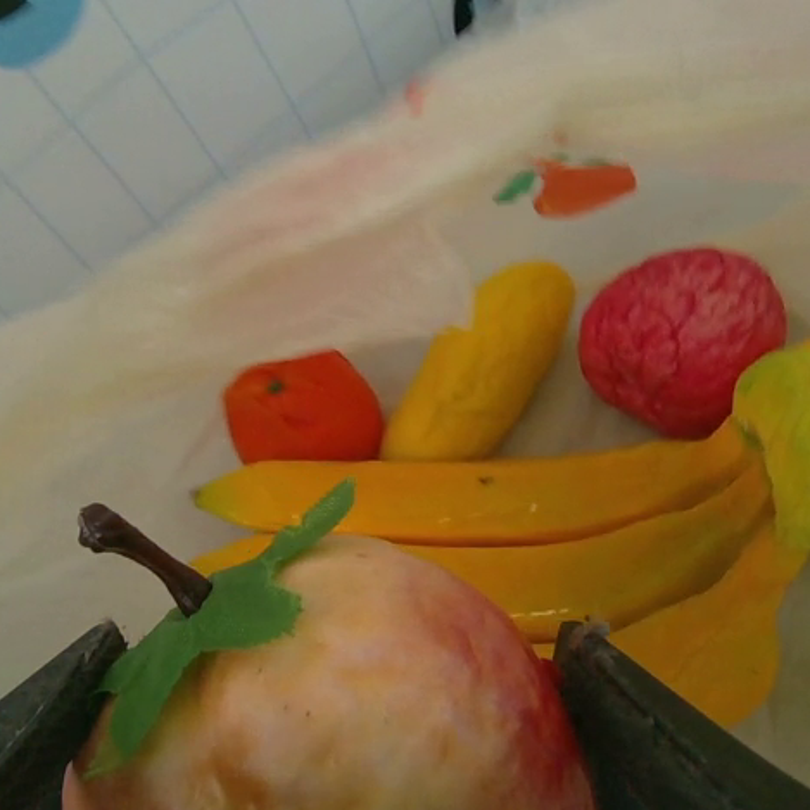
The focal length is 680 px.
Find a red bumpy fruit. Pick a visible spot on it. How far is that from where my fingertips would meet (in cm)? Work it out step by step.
Where the fingertips would meet: at (340, 662), depth ≈ 9.5 cm
Red bumpy fruit: at (681, 335), depth ≈ 23.4 cm
Ahead = object depth - fingertip depth = 23.4 - 9.5 = 13.9 cm
Right of the fingertips ≈ 12.2 cm
Down from the fingertips ≈ -6.2 cm
Distance = √(ahead² + right² + down²) = √(13.9² + 12.2² + (-6.2)²) = 19.5 cm
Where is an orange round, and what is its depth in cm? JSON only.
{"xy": [301, 406], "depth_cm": 29.9}
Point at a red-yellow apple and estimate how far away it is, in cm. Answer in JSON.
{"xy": [372, 708], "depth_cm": 6.5}
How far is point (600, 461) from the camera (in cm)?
23.5
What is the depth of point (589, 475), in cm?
23.4
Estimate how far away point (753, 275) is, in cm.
23.3
